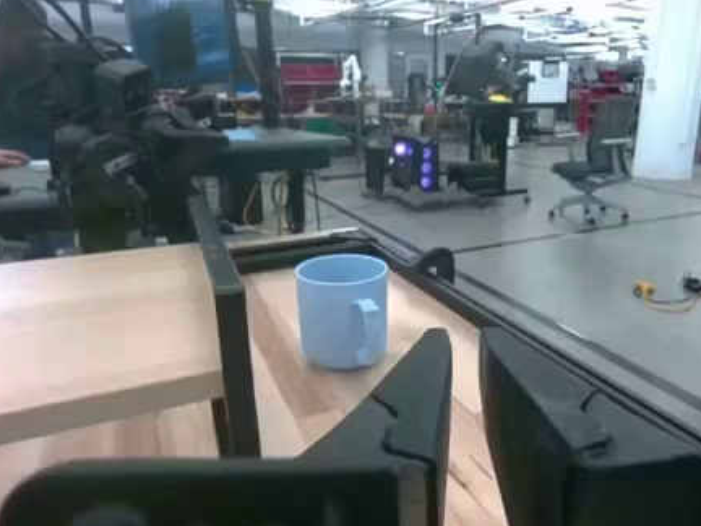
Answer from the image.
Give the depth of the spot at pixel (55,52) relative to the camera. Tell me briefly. About 576 mm.
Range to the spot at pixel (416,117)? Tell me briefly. Around 5179 mm.
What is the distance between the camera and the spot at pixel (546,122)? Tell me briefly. It's about 5459 mm away.
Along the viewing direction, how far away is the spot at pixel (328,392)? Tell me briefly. Roughly 461 mm from the viewpoint.
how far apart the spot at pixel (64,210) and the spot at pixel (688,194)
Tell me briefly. About 5590 mm, straight-line.
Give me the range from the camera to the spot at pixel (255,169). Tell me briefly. 1122 mm.
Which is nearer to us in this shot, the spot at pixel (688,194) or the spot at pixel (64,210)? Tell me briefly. The spot at pixel (64,210) is nearer the lens.
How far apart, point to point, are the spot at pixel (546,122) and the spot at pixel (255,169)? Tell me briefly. approx 5088 mm
